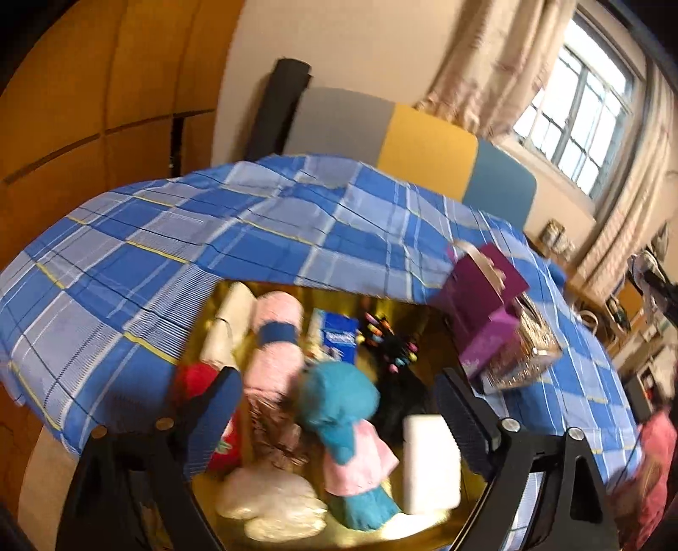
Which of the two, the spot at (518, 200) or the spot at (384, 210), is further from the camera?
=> the spot at (518, 200)
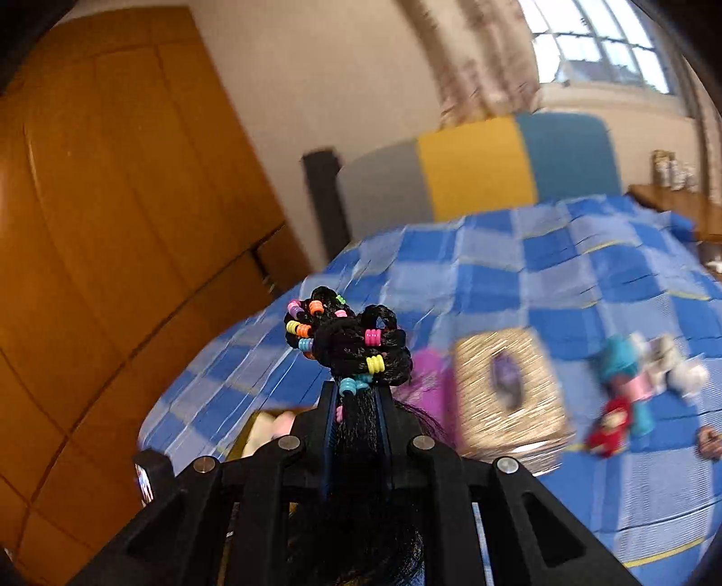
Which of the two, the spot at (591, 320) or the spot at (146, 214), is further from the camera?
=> the spot at (146, 214)
